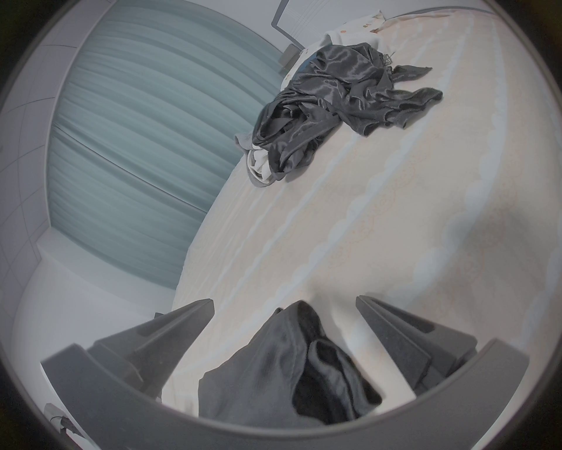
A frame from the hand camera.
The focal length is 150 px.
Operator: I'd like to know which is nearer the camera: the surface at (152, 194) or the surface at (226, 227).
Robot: Going with the surface at (226, 227).
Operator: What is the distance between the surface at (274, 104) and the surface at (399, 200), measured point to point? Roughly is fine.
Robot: My estimate is 255 mm.
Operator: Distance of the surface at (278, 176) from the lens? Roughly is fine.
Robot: I'd say 230 mm.
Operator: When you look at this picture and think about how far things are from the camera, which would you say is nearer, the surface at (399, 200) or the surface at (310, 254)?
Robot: That's the surface at (399, 200).
